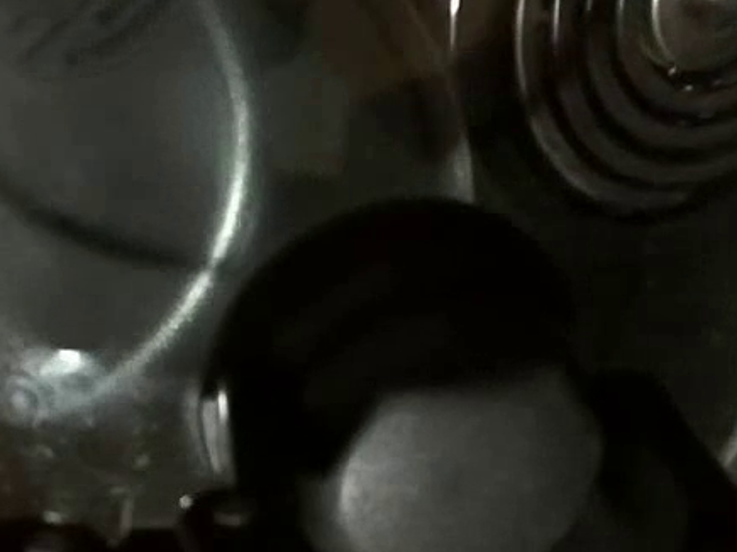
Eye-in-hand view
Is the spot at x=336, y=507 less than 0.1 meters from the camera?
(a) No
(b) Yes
a
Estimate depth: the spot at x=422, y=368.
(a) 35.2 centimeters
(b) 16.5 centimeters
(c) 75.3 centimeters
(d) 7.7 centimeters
b
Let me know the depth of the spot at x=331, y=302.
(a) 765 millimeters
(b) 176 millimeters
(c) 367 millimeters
b
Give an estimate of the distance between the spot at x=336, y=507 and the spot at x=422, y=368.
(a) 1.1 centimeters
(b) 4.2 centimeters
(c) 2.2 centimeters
c
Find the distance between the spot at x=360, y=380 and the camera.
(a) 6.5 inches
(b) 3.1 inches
a
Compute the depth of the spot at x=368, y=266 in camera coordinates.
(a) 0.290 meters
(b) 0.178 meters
b
